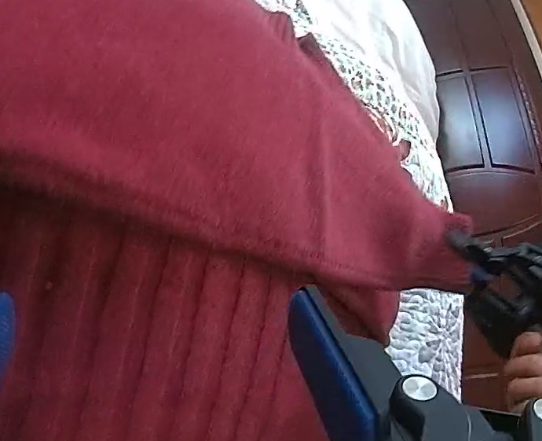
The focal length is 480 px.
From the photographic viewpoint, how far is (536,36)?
137.8cm

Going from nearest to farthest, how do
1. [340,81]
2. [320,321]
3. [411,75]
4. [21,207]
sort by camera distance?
[320,321] < [21,207] < [340,81] < [411,75]

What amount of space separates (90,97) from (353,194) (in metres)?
0.21

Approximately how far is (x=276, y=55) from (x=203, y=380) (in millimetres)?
206

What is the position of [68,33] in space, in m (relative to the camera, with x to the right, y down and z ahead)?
(-0.086, -0.082, 0.186)

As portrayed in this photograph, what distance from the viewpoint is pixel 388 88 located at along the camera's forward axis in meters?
0.64

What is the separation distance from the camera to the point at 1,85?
6.21 inches

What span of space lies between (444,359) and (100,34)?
647 millimetres

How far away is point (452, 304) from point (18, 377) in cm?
67.4

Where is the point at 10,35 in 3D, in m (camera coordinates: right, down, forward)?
(-0.103, -0.074, 0.163)

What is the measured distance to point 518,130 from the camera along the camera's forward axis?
1276 millimetres

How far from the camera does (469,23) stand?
1.47 m

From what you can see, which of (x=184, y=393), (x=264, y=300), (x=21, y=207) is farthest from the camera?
(x=264, y=300)

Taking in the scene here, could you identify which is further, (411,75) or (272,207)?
(411,75)

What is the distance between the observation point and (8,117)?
0.16 m

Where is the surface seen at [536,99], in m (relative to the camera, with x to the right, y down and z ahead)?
(0.833, -0.326, 1.286)

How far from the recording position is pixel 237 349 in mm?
233

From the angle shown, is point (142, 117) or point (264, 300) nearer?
point (142, 117)

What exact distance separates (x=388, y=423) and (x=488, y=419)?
0.03 meters

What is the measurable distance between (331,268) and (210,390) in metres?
0.12

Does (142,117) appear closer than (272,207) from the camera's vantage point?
Yes

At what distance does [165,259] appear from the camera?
0.675 feet

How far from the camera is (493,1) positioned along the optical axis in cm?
145.7
